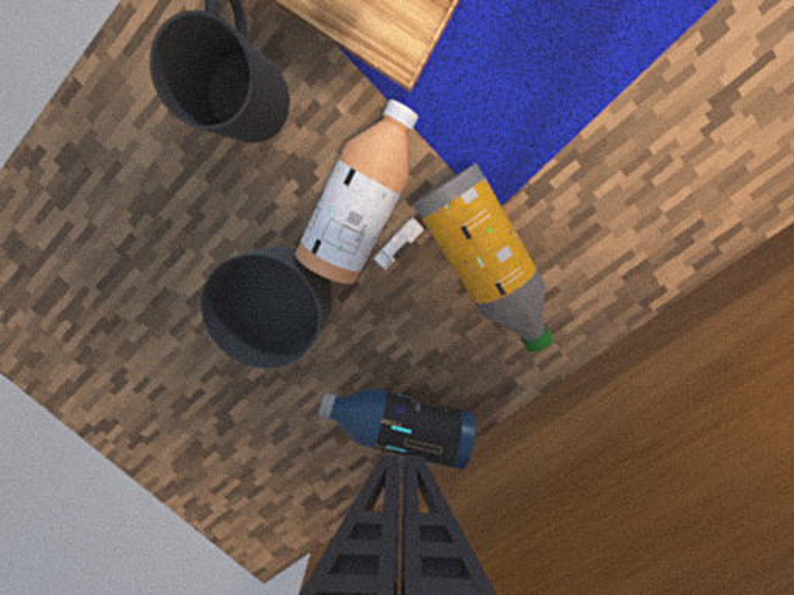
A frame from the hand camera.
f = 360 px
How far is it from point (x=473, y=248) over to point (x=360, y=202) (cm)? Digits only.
11.1
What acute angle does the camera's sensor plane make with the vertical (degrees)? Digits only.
74
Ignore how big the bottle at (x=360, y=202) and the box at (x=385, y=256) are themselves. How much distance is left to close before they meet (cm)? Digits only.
1.0
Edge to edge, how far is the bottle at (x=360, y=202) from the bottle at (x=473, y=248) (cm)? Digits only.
1.6
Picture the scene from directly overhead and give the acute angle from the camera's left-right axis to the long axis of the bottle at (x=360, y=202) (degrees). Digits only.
61
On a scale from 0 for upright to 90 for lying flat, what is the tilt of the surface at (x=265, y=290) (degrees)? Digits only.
90
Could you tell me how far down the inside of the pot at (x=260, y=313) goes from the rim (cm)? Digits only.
5.8
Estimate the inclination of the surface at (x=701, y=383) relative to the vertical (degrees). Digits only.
0
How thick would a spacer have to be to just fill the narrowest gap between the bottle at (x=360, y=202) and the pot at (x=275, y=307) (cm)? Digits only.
0.6
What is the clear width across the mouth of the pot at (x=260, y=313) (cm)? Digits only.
11.9
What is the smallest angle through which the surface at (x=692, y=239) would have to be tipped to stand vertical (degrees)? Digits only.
90
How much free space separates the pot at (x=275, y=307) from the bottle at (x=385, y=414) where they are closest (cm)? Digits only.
6.0
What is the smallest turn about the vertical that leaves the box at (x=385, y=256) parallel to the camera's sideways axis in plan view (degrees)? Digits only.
47
